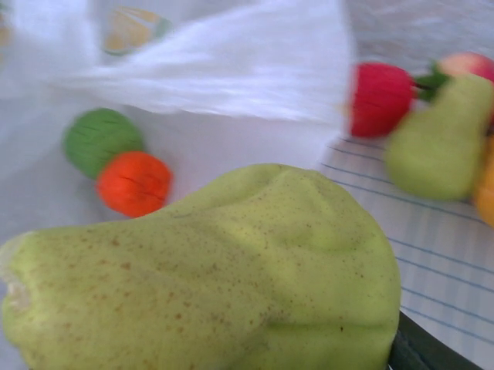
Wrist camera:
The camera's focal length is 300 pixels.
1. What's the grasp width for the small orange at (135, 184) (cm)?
Approximately 6 centimeters.
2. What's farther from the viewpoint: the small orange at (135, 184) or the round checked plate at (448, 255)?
The small orange is the more distant one.
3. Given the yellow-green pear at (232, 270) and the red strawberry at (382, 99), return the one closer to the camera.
Should be the yellow-green pear.
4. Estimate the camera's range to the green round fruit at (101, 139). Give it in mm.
282 millimeters or so.
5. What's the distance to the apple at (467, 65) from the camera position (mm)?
Its depth is about 225 millimeters.
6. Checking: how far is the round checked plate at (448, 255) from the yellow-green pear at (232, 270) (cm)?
Roughly 21 centimeters in a straight line.
